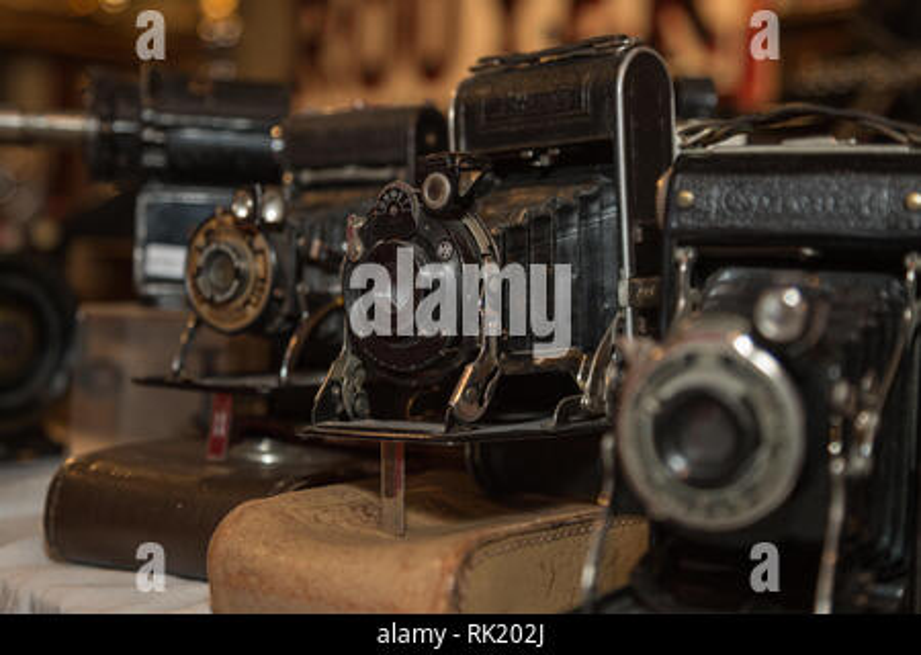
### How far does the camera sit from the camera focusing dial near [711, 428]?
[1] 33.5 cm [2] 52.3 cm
[2] 52.3 cm

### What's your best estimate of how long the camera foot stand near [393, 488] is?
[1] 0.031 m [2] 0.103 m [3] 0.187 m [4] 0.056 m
[1] 0.031 m

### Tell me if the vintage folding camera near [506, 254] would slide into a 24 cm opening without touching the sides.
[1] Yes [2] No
[1] Yes

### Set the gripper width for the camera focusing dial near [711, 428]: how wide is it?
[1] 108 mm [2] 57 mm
[2] 57 mm

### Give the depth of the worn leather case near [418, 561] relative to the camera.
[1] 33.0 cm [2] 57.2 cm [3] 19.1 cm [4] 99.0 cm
[2] 57.2 cm

